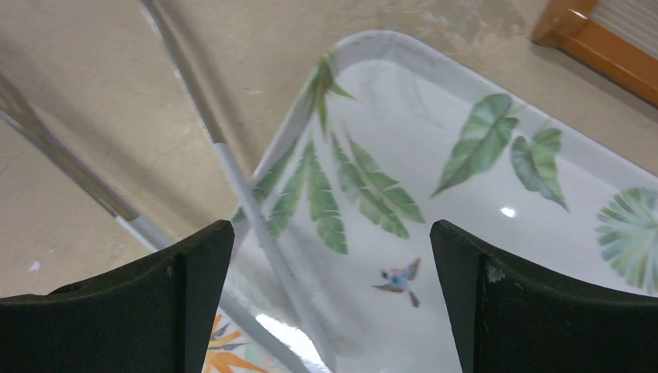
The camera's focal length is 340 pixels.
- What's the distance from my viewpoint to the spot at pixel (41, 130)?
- 0.207 metres from the camera.
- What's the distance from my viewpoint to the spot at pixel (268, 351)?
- 0.209 metres from the camera.
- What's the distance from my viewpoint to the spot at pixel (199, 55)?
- 0.211 metres from the camera.
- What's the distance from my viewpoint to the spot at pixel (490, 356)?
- 0.095 metres from the camera.
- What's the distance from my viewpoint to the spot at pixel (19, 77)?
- 0.207 metres from the camera.
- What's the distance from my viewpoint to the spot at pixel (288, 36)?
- 0.213 metres from the camera.
